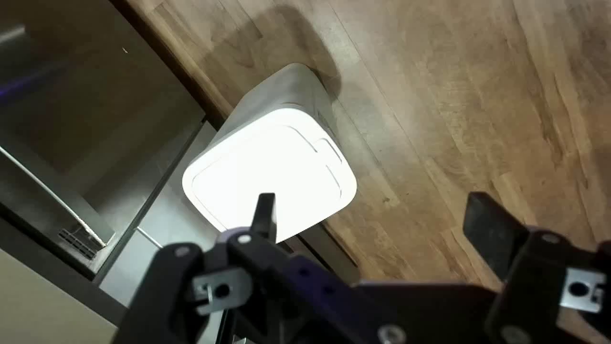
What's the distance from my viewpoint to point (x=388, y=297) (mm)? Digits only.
91
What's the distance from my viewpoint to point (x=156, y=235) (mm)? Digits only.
785
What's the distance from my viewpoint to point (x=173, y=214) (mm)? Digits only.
865
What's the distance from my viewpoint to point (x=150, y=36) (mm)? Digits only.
1233
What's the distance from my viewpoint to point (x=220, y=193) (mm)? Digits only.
864
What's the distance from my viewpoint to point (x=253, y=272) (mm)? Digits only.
100
